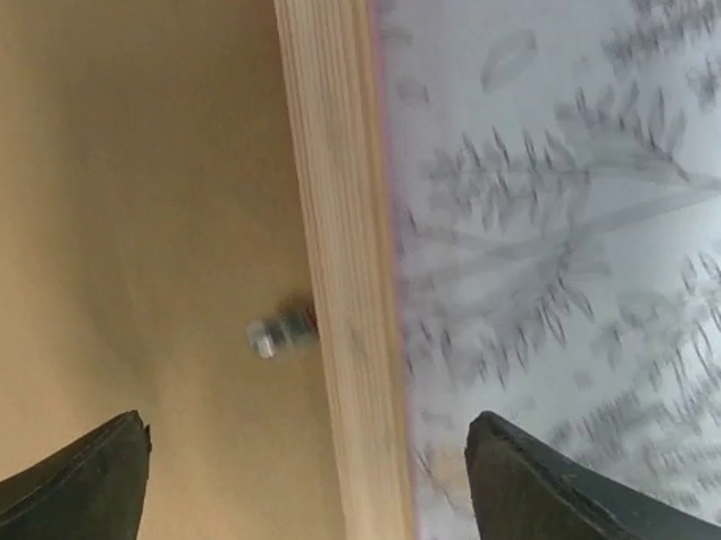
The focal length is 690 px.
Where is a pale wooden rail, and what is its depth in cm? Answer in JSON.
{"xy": [324, 8], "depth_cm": 12.0}
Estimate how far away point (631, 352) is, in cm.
14.6
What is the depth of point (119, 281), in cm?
15.2
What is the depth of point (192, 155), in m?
0.14
